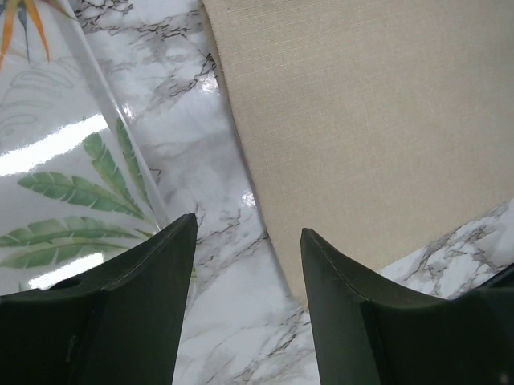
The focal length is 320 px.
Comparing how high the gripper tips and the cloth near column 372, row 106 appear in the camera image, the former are lower.
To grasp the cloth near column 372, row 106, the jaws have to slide right.
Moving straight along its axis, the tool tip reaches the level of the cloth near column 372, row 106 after 14.4 centimetres.
